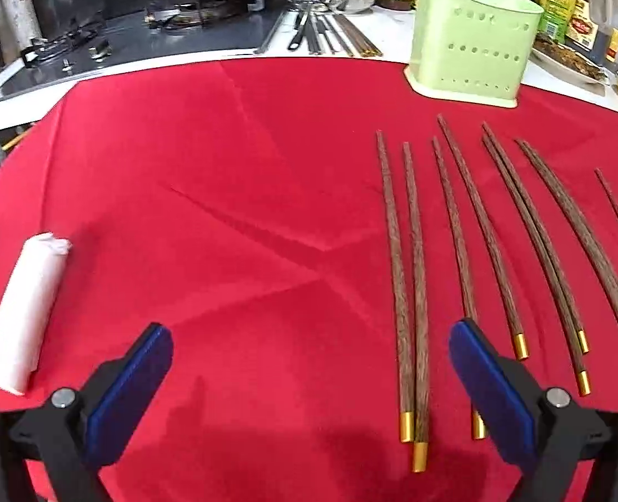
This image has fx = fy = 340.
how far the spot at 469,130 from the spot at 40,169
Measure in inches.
18.1 inches

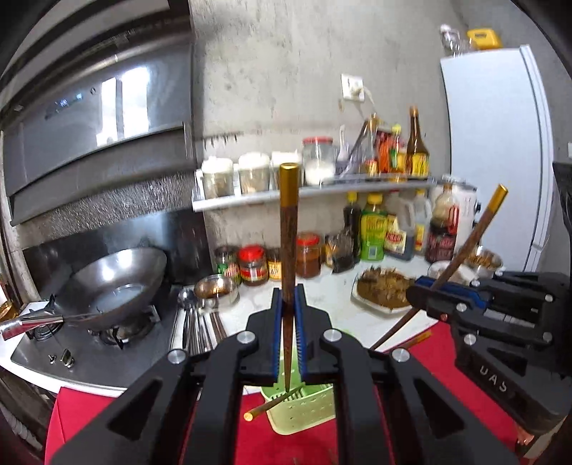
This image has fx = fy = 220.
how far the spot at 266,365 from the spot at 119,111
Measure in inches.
27.1 inches

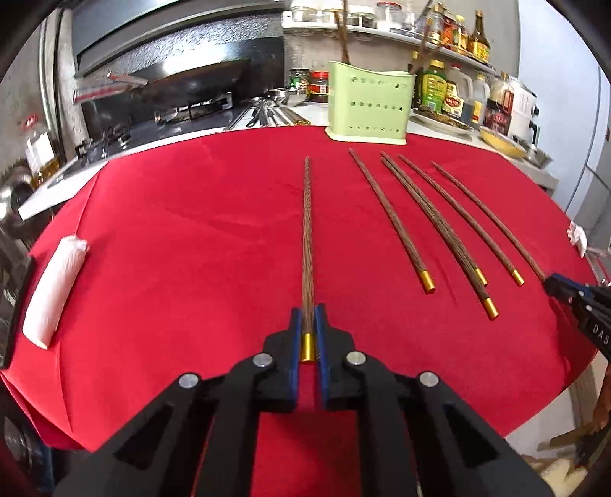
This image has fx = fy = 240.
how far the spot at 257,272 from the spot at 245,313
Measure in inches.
1.3 inches

